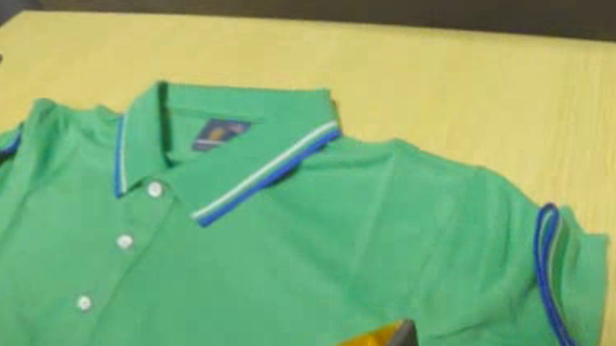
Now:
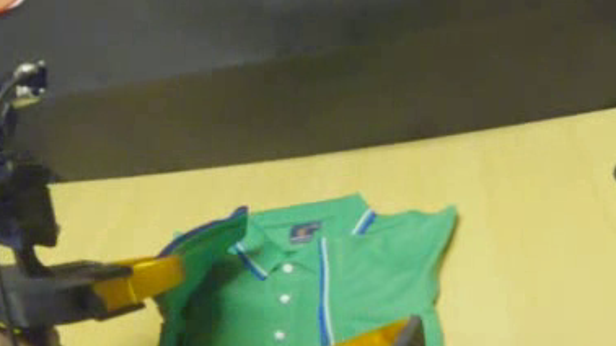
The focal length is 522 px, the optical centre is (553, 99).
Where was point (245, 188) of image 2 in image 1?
[198, 51]
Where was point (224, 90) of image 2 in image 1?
out of view
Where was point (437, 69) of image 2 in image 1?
out of view
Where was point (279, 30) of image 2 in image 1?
out of view
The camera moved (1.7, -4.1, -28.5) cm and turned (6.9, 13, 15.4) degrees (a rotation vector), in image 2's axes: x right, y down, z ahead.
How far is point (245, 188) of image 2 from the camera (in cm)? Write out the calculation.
Same point in image 1: (198, 51)
Lens distortion: too large to triangulate
Depth ≈ 58.3 cm
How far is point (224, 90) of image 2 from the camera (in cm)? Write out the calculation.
Same point in image 1: out of view, so can't triangulate
Depth ≈ 54.2 cm
